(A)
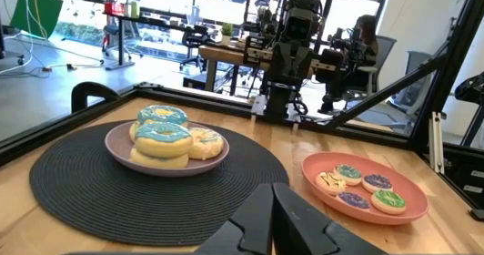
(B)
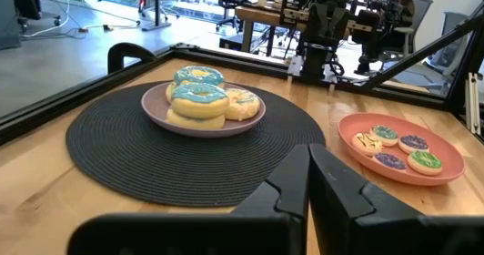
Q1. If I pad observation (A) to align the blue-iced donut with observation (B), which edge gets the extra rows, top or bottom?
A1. bottom

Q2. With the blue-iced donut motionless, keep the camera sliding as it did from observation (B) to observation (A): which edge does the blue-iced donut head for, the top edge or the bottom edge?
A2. the bottom edge

